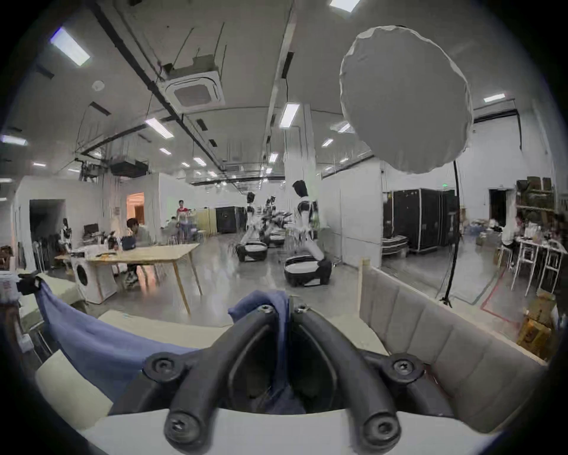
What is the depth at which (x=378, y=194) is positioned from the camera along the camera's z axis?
216.1 cm

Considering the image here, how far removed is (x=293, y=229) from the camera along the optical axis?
88.43 inches

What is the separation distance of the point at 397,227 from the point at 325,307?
2958mm

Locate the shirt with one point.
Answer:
[100, 336]

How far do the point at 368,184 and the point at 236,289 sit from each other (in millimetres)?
2596

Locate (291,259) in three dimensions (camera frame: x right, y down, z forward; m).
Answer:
(0.122, 0.504, 2.613)

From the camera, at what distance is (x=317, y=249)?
96.89 inches

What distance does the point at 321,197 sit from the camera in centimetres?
370.5

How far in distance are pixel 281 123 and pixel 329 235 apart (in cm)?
310.4

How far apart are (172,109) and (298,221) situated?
376.3 cm

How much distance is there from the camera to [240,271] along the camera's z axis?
10.312ft

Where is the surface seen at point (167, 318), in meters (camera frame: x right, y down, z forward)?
(-1.415, 1.097, 1.518)

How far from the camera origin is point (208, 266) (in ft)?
11.429

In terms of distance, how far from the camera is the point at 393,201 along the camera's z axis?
3565mm

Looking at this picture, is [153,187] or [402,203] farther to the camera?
[153,187]

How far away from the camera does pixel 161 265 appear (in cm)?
266.8

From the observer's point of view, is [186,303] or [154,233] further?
[154,233]

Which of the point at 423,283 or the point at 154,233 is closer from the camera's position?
the point at 423,283
